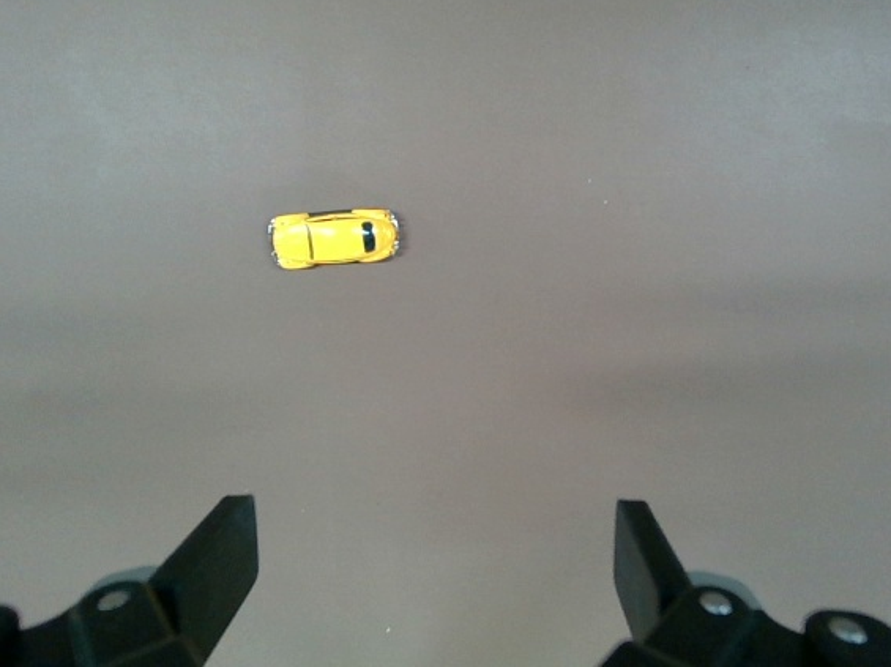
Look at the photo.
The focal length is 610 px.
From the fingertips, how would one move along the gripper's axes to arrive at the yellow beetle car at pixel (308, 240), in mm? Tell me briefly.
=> 132 millimetres left, 61 millimetres up and 361 millimetres forward in the hand's frame.
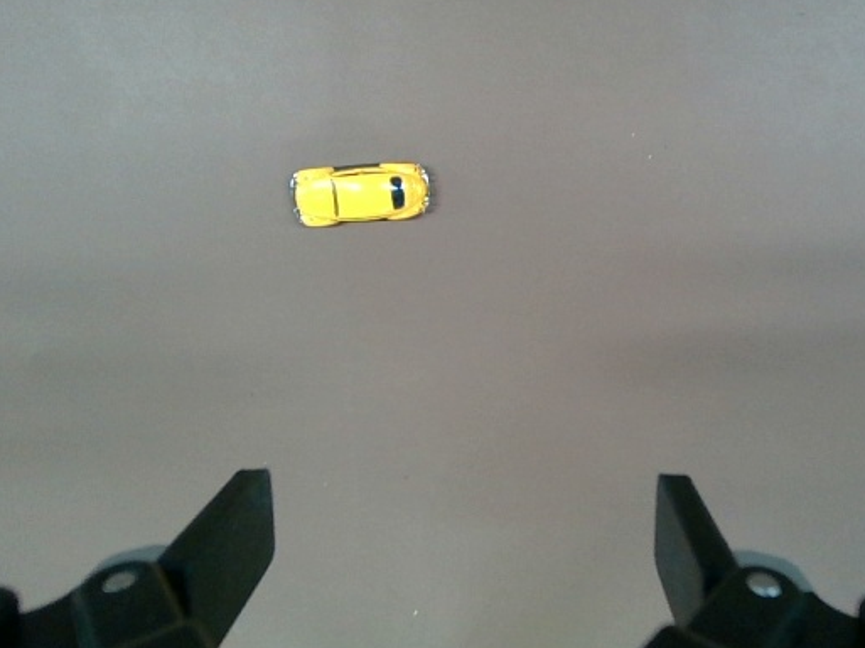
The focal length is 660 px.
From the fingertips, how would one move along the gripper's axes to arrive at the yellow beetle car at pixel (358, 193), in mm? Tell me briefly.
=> 108 millimetres left, 64 millimetres up and 359 millimetres forward in the hand's frame.
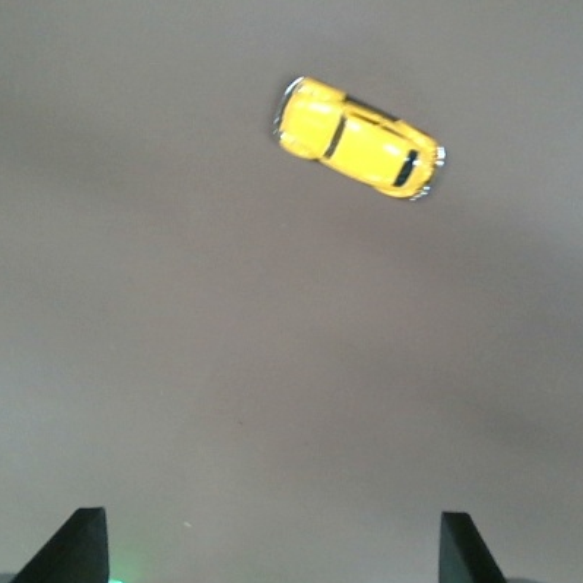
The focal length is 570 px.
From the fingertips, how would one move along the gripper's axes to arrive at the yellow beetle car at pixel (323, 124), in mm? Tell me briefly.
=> 17 millimetres right, 158 millimetres up and 211 millimetres forward in the hand's frame.
